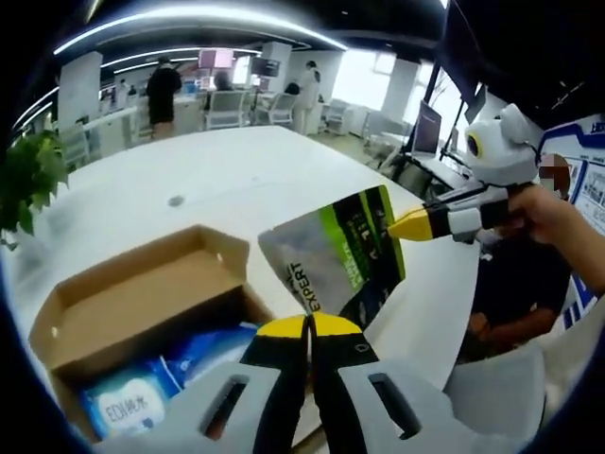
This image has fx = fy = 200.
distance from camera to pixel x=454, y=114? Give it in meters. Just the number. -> 2.88
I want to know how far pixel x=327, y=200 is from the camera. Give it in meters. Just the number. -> 0.49
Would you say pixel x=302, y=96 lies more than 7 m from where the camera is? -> no
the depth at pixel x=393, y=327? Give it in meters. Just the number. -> 0.25
